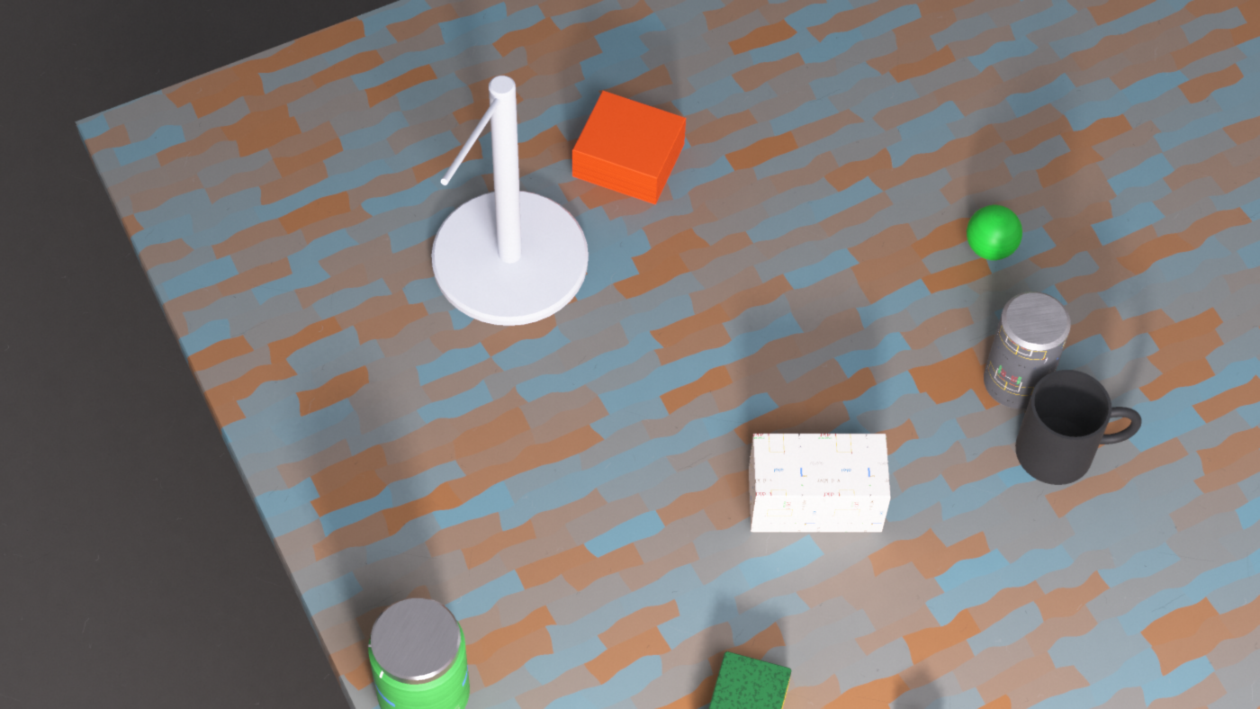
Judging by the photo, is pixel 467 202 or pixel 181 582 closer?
pixel 467 202

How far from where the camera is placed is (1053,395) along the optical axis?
2241 mm

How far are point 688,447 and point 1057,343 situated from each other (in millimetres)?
370

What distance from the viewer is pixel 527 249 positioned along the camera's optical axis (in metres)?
2.356

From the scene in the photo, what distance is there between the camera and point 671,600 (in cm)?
217.6

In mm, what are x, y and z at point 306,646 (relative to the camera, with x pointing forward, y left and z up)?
(3123, 438, -395)

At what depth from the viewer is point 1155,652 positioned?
2.158m

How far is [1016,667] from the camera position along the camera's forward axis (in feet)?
7.047

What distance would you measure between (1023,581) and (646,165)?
1.878 feet

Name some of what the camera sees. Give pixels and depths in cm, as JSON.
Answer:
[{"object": "box", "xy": [818, 482], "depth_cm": 215.8}, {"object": "can", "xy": [1025, 347], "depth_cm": 218.7}]

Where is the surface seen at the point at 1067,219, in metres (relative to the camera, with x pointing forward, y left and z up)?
(2.405, -0.456, 0.141)

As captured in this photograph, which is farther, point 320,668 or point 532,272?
point 320,668

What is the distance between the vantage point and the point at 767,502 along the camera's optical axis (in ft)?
7.087

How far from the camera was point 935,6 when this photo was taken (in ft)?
8.352

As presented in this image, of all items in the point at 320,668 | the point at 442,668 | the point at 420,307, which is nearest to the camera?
the point at 442,668

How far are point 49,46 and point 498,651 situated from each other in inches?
72.71

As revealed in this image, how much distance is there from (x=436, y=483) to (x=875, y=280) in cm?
49.9

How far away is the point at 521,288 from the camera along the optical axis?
2.333 meters
